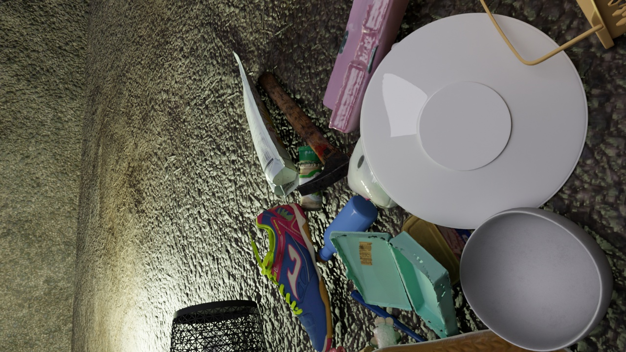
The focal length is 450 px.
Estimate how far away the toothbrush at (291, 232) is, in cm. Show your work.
Edge pixels: (287, 204), (287, 269)
Real span across the view ≈ 11.9 cm
Span in pixels = 269 − 204 = 65 px
Distance = focal length × real span / span in pixels = 450 × 11.9 / 65 = 82.4 cm
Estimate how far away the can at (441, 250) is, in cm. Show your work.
Edge pixels: (401, 229), (464, 246)
Real span across the view ≈ 7.8 cm
Span in pixels = √((464 − 401)² + (246 − 229)²) = 65 px
Distance = focal length × real span / span in pixels = 450 × 7.8 / 65 = 54.0 cm
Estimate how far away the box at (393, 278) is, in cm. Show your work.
Edge pixels: (331, 241), (452, 299)
Real span across the view ≈ 15.5 cm
Span in pixels = √((452 − 331)² + (299 − 241)²) = 134 px
Distance = focal length × real span / span in pixels = 450 × 15.5 / 134 = 52.1 cm
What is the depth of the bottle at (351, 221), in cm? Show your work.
Edge pixels: (370, 201), (321, 259)
Real span across the view ≈ 11.6 cm
Span in pixels = √((370 − 321)² + (259 − 201)²) = 76 px
Distance = focal length × real span / span in pixels = 450 × 11.6 / 76 = 68.7 cm
